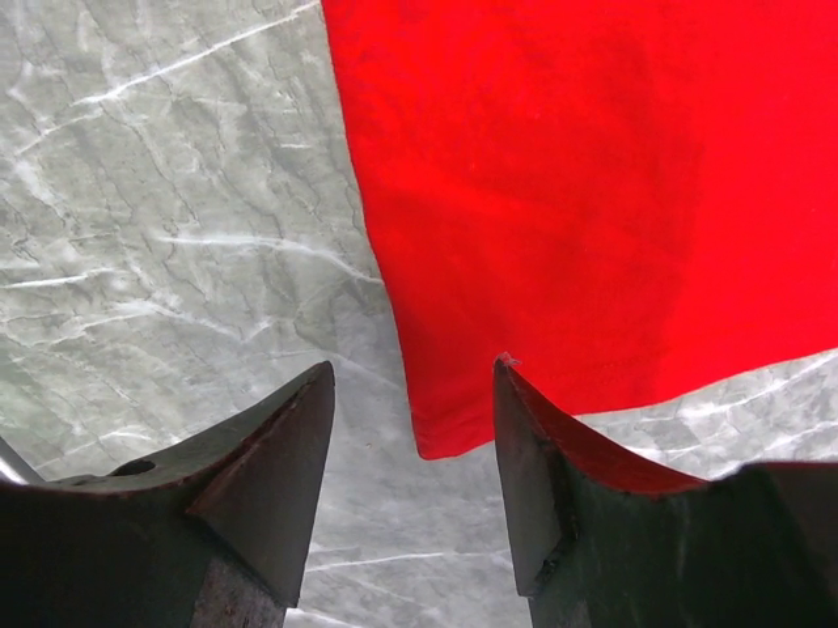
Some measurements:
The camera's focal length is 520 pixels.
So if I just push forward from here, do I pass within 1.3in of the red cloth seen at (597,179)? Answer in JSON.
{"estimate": false}
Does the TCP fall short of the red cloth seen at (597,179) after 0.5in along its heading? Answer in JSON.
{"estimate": true}
